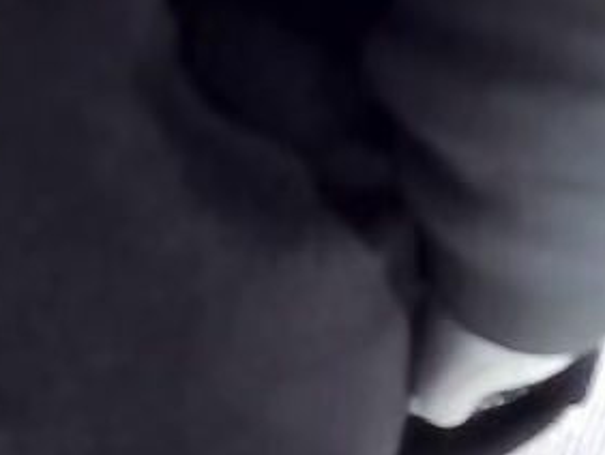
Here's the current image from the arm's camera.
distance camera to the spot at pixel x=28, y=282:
6.4 cm
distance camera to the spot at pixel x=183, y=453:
6.8 cm
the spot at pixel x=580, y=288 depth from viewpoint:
6.5 cm
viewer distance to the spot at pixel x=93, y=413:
6.6 cm
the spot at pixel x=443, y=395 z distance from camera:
7.7 cm
